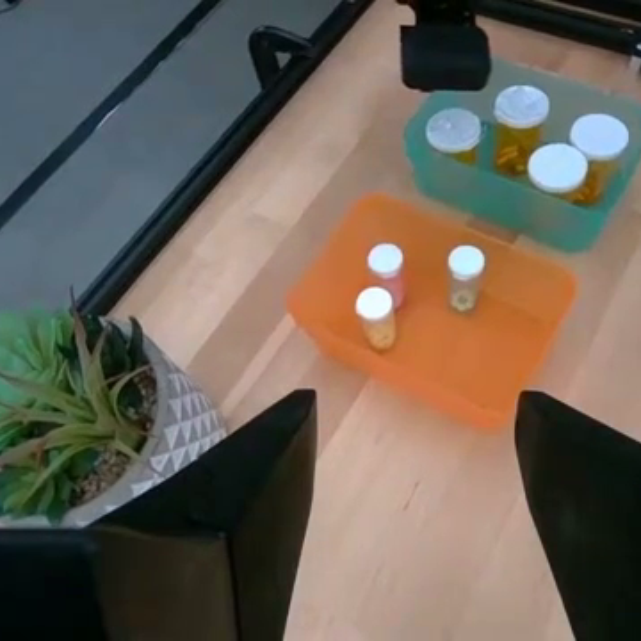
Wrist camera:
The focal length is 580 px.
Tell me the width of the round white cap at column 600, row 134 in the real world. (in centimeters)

4.6 centimetres

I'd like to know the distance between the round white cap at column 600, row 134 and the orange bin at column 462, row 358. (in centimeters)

21.5 centimetres

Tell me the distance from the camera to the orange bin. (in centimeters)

46.4 centimetres

